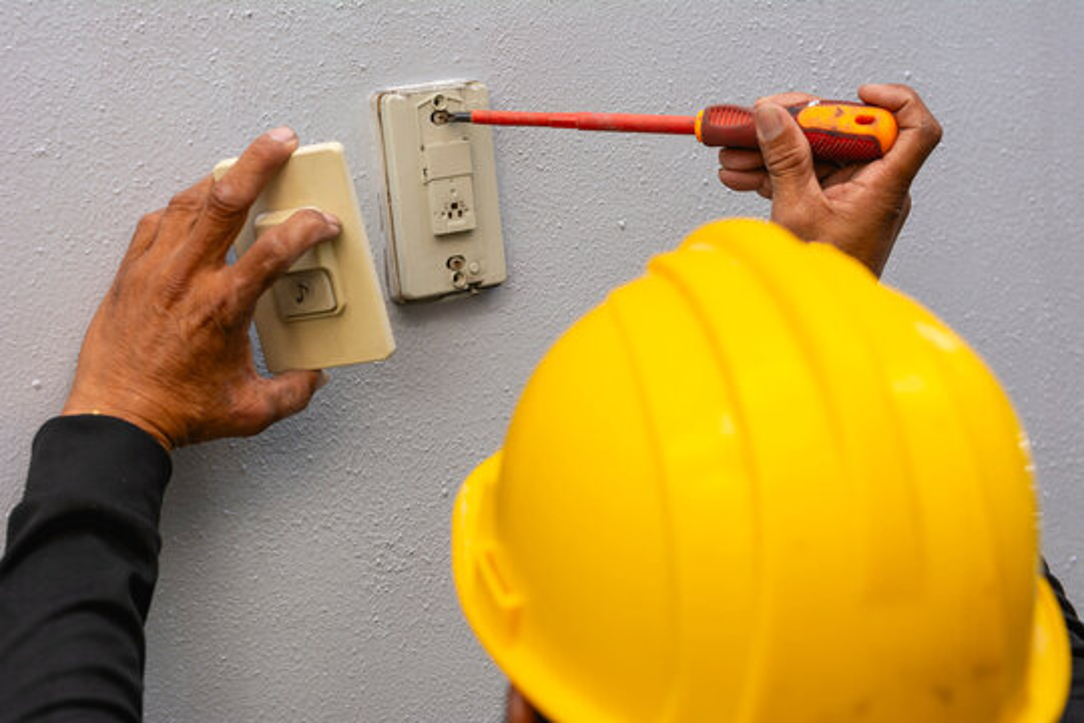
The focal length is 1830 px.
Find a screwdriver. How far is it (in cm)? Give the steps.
Pixel: (725, 125)
Opposite edges: (432, 117), (894, 133)
Size in the image = sqrt((894 - 432)**2 + (133 - 117)**2) = 462 px
Actual size ~ 25.1 cm
Depth = focal length * actual size / size in the image = 1830 * 25.1 / 462 = 99.4 cm
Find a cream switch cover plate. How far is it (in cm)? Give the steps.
Pixel: (324, 276)
Opposite edges: (300, 149), (332, 366)
Size in the image = sqrt((332 - 300)**2 + (366 - 149)**2) = 219 px
Actual size ~ 11.8 cm
Depth = focal length * actual size / size in the image = 1830 * 11.8 / 219 = 98.6 cm
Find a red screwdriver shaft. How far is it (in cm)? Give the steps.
Pixel: (589, 121)
Opposite edges: (470, 117), (695, 125)
Size in the image = sqrt((695 - 470)**2 + (125 - 117)**2) = 225 px
Actual size ~ 12.2 cm
Depth = focal length * actual size / size in the image = 1830 * 12.2 / 225 = 99.2 cm
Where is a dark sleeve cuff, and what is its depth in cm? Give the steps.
Pixel: (99, 464)
Opposite edges: (33, 450), (167, 478)
Size in the image = sqrt((167 - 33)**2 + (478 - 450)**2) = 137 px
Actual size ~ 7.0 cm
Depth = focal length * actual size / size in the image = 1830 * 7.0 / 137 = 93.5 cm
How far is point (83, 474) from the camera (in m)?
0.919
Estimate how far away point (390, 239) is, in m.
1.027
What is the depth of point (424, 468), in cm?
107.6
